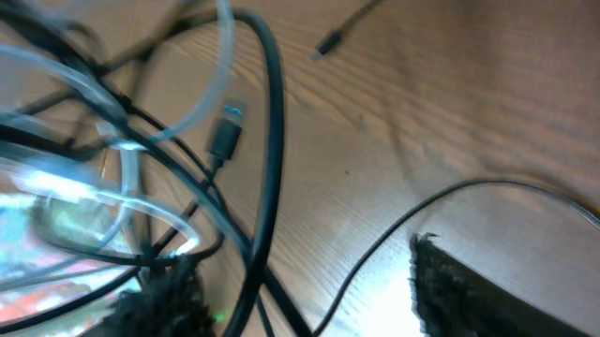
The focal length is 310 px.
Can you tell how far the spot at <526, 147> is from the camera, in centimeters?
around 22.6 centimeters
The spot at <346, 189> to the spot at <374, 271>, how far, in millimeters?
around 86 millimeters
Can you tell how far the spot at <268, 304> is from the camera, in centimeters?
around 39.2 centimeters
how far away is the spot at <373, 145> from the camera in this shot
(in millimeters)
around 308 millimeters
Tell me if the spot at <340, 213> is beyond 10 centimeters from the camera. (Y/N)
Y
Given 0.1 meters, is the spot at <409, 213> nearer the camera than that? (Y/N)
N
